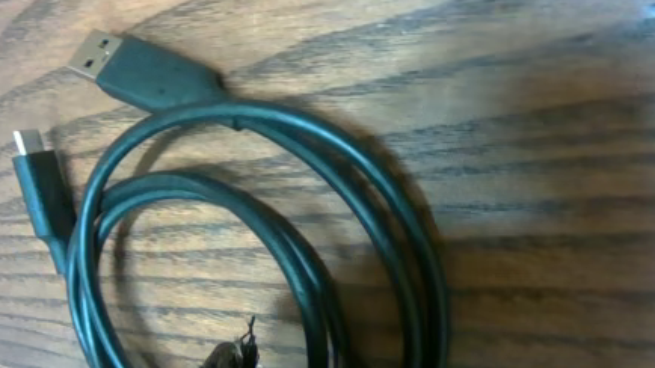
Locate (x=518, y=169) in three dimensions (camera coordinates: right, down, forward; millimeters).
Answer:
(33, -2, 86)

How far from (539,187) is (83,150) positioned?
0.114 meters

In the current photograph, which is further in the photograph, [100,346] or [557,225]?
[100,346]

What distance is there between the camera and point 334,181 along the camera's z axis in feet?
0.315

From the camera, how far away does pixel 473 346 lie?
93 millimetres

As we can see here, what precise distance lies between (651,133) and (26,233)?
162 mm

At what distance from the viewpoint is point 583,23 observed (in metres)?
0.080

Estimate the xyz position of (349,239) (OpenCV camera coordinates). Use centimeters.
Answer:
(0.4, 1.1, 10.1)

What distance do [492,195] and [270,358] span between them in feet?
0.205

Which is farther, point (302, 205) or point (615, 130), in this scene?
point (302, 205)

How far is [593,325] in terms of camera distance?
84 mm

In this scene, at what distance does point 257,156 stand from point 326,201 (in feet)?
0.063

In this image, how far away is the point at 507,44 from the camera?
8.5cm

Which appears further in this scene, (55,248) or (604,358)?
(55,248)

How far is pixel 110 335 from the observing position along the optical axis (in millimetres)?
123

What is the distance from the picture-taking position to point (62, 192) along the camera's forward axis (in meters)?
0.134

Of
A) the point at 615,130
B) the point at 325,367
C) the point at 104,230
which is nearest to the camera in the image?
the point at 615,130

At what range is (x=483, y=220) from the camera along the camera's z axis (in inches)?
3.53

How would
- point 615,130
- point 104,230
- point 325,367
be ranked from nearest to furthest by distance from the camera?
point 615,130
point 325,367
point 104,230

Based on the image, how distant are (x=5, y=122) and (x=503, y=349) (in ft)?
0.496

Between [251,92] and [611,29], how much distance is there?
6.7 cm

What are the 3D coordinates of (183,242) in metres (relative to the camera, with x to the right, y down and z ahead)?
(-0.036, 0.015, 0.120)

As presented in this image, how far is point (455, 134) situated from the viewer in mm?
90
